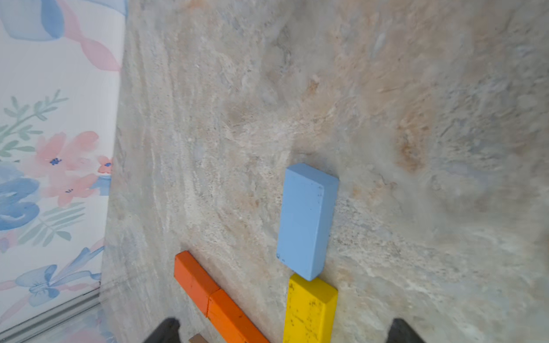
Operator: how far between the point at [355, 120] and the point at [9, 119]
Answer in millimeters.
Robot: It comes to 395 mm.
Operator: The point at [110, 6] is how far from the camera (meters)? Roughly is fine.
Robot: The camera is 0.33 m from the point at [110, 6].
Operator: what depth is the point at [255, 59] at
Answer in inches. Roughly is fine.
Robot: 8 in or so.
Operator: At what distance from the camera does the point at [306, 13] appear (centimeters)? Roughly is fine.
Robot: Depth: 16 cm.
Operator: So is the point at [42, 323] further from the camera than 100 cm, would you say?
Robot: No
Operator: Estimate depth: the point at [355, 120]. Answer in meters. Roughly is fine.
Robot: 0.15 m, roughly.
